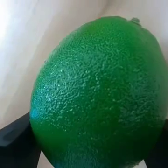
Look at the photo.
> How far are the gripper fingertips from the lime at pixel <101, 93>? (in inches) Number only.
2.1
